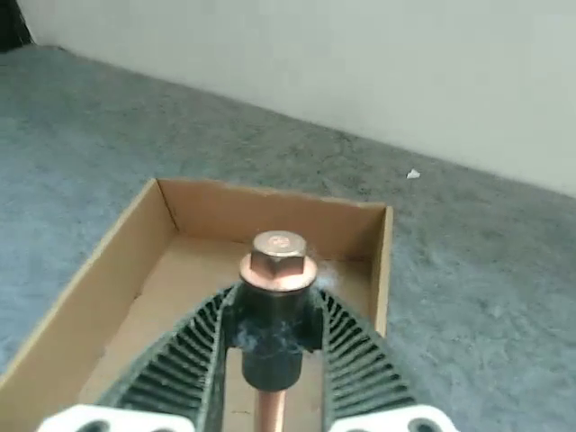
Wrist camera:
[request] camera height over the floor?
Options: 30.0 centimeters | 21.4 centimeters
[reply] 21.4 centimeters
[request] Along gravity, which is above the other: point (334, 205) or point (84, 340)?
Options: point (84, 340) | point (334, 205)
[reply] point (334, 205)
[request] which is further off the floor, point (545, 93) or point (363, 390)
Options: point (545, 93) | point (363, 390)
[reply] point (363, 390)
